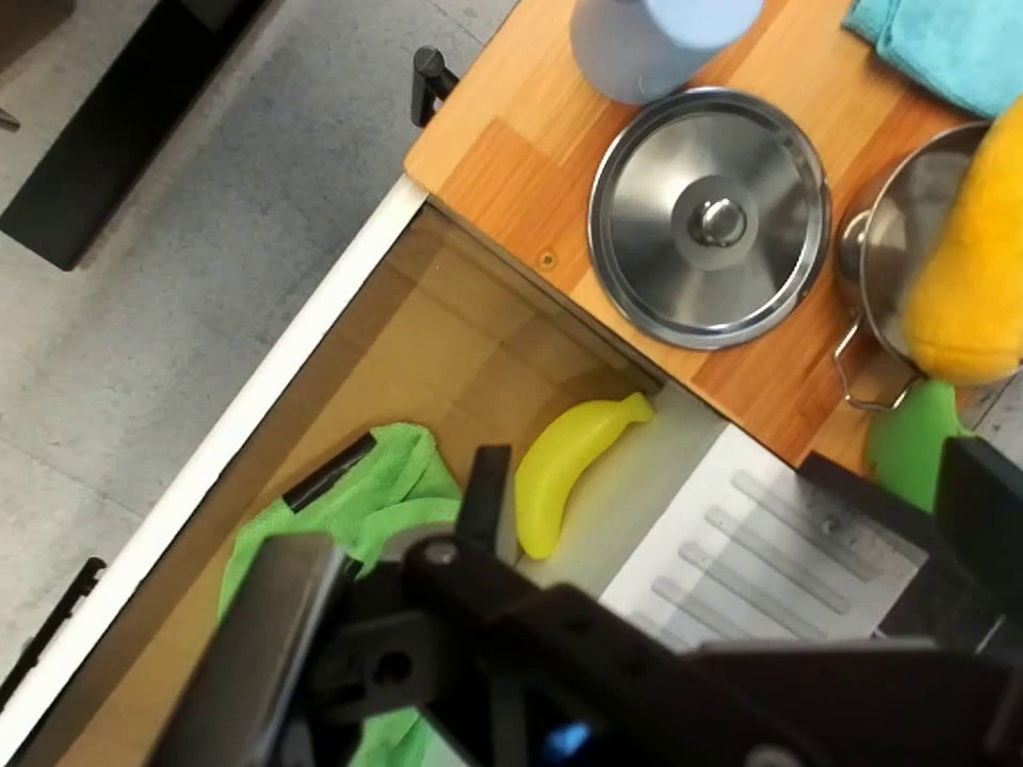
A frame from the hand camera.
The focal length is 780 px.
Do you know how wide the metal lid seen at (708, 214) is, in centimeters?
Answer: 9.4cm
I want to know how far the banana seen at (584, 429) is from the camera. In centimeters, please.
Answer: 38.3cm
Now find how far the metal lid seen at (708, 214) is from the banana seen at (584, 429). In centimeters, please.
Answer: 13.1cm
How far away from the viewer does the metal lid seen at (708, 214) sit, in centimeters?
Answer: 29.7cm
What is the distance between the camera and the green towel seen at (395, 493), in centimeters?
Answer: 36.9cm
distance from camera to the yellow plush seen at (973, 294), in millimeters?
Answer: 281mm
